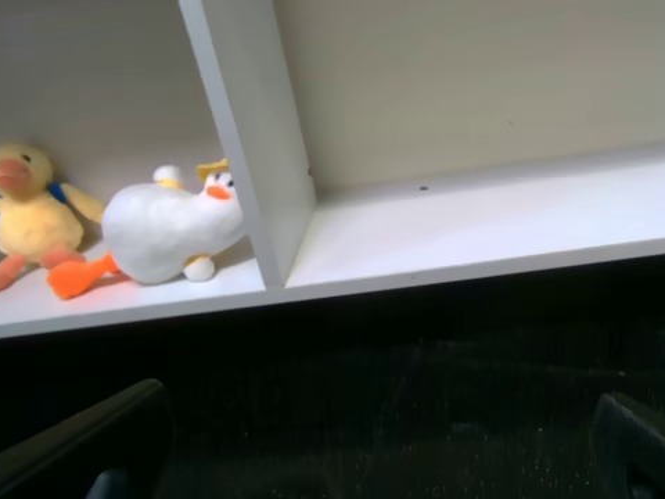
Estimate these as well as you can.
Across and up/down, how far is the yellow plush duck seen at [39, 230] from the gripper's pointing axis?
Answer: 314 mm left, 98 mm down
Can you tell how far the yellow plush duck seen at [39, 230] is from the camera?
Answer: 400 mm
